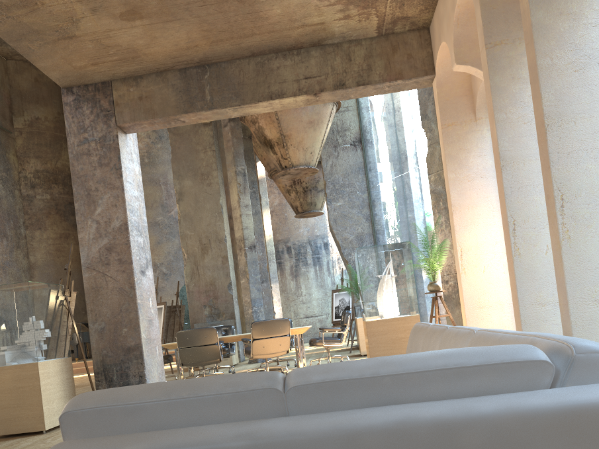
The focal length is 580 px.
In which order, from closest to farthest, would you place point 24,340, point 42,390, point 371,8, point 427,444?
1. point 427,444
2. point 42,390
3. point 371,8
4. point 24,340

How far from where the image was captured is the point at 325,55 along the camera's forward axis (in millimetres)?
6873

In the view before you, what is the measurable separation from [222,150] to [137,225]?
15.2m

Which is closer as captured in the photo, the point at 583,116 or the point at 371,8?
the point at 583,116

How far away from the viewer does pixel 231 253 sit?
14.1 m

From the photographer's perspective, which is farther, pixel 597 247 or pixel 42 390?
pixel 42 390

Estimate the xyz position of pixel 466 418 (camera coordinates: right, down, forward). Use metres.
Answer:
(0.32, 0.37, 1.09)

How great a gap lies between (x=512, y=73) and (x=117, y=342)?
4.84m

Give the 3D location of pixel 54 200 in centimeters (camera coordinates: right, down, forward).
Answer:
(-917, -91, 2191)

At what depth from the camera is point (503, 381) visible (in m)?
1.21

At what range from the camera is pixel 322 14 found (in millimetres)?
6239

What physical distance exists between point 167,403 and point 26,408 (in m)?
5.18

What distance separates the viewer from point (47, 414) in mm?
5616

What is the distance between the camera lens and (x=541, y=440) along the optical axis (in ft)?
3.50

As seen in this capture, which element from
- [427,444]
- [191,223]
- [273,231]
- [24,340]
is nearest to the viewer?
[427,444]

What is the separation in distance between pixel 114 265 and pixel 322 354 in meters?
6.86

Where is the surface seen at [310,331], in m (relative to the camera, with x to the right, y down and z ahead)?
(0.37, 3.65, 19.63)

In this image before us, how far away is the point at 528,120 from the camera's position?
4.70m

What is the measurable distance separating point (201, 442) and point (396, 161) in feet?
156

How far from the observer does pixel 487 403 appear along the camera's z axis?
112cm

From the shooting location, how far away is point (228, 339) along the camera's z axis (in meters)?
9.10

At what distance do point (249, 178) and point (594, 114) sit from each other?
11.6 m

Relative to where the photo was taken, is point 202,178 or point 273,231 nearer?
point 202,178
